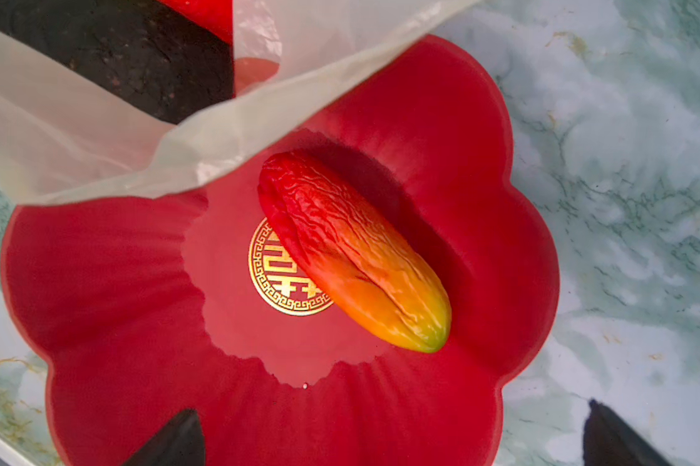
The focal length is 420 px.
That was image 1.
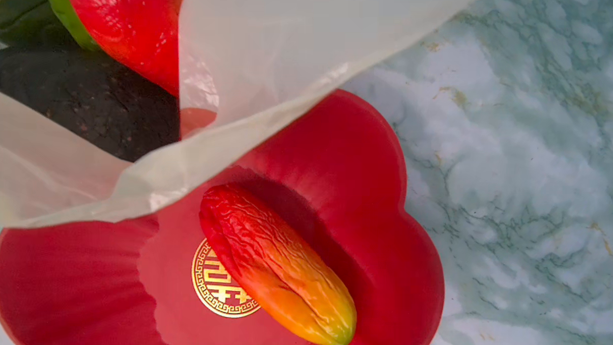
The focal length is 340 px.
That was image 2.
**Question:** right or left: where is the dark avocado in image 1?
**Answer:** left

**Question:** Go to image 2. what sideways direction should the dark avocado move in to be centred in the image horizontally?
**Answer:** right

